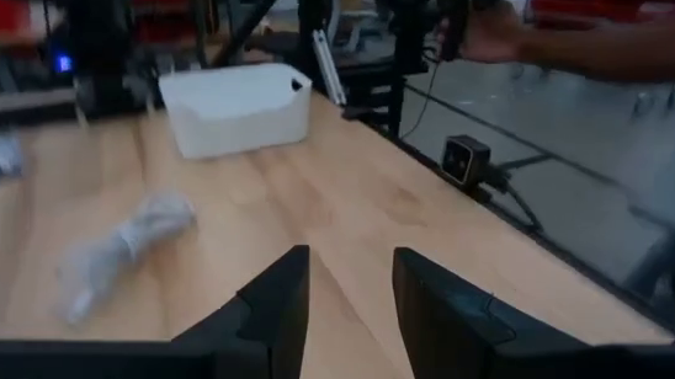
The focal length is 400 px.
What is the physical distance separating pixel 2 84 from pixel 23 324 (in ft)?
8.06

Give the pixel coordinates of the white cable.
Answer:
(121, 252)

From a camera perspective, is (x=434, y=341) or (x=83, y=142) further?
(x=83, y=142)

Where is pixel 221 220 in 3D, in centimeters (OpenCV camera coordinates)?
(-12.2, 3.2, 41.0)

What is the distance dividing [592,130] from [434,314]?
3267mm

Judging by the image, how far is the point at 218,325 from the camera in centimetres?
6.2

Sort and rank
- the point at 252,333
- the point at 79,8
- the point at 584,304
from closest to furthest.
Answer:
1. the point at 252,333
2. the point at 584,304
3. the point at 79,8

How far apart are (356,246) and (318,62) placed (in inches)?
18.56

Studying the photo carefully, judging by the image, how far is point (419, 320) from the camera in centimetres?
8.6

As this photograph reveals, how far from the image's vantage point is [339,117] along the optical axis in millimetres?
666

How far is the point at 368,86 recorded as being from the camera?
0.83 m

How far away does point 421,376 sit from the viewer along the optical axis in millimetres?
85

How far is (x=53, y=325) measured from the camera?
28.6 cm

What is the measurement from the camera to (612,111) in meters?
3.14

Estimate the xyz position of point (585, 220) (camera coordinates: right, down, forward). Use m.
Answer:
(1.161, 0.143, 1.900)

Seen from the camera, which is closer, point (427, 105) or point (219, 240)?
point (219, 240)

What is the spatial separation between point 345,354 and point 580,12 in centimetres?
361.1

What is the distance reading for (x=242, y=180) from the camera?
48.3 centimetres
